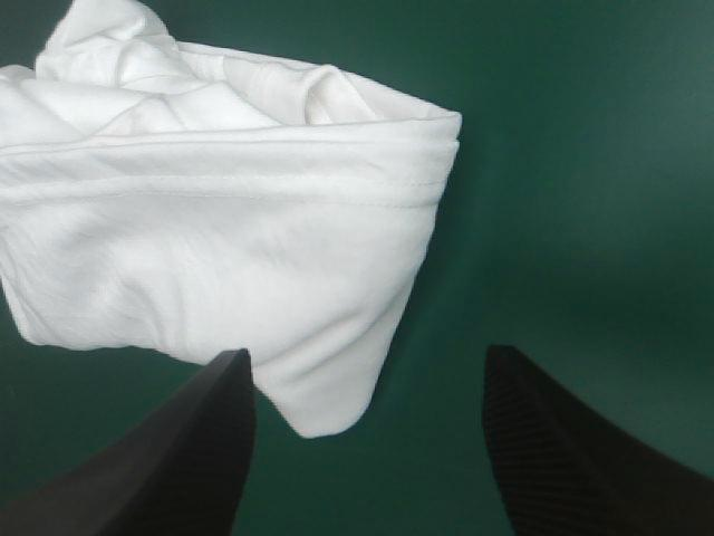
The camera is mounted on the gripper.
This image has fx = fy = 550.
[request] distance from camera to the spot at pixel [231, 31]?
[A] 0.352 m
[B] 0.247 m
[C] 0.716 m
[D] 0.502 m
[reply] B
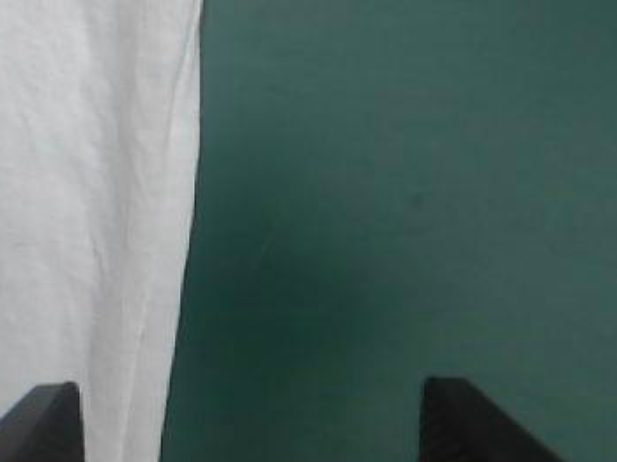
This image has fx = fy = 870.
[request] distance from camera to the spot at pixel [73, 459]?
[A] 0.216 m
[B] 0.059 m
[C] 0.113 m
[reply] C
